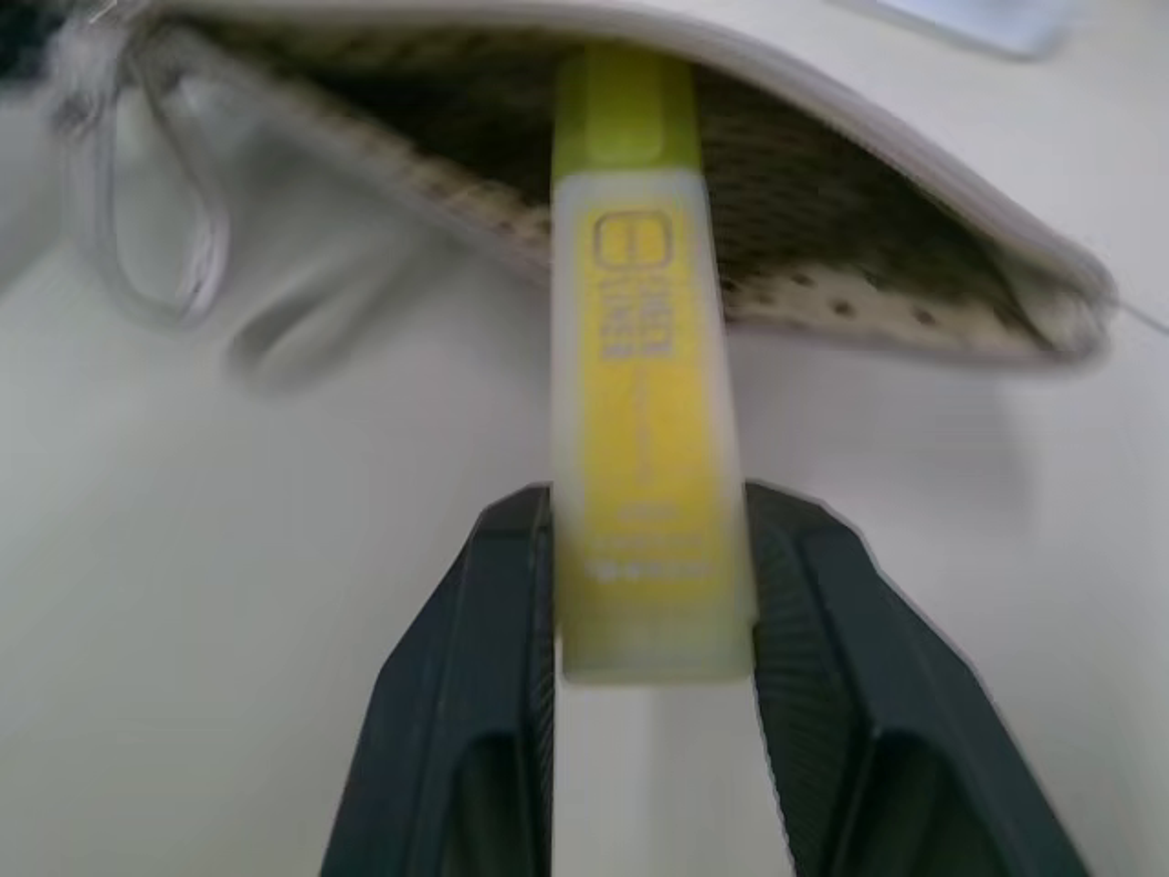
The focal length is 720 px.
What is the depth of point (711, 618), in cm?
8.2
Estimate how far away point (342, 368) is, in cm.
16.8
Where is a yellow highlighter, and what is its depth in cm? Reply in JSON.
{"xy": [654, 589], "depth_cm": 8.4}
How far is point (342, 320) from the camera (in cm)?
17.3
